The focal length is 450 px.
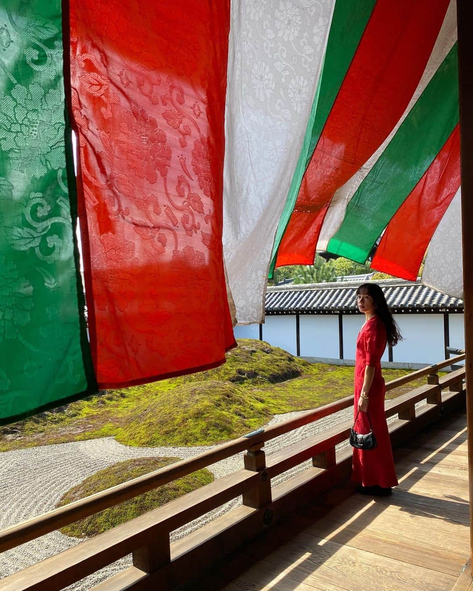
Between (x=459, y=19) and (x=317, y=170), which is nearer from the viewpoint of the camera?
(x=459, y=19)

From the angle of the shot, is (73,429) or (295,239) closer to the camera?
(295,239)

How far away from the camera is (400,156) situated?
2492 mm

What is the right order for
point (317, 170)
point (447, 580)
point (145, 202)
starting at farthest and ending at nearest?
1. point (317, 170)
2. point (447, 580)
3. point (145, 202)

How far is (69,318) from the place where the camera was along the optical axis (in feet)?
3.03

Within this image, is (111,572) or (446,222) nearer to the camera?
(446,222)

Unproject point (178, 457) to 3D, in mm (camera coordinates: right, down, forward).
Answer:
(-1034, 2892, 7934)

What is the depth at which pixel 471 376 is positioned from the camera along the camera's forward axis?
5.04 feet

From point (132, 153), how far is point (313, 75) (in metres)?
0.84

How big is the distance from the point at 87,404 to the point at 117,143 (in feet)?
42.2

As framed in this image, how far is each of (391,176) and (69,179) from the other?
2.09 meters

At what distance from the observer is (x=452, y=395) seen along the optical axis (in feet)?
15.6

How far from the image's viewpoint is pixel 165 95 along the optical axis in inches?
43.8

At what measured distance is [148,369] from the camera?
1.06m

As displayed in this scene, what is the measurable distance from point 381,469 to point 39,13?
102 inches

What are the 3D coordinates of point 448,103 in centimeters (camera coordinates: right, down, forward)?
(112, -101, 234)

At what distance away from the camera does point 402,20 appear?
1.86m

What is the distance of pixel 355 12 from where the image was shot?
1732 mm

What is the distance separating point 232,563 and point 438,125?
243cm

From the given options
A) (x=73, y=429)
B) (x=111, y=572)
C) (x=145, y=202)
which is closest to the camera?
(x=145, y=202)

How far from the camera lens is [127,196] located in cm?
104

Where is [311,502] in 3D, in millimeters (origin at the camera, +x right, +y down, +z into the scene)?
(421, 1163, 2496)

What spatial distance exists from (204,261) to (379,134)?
1475mm
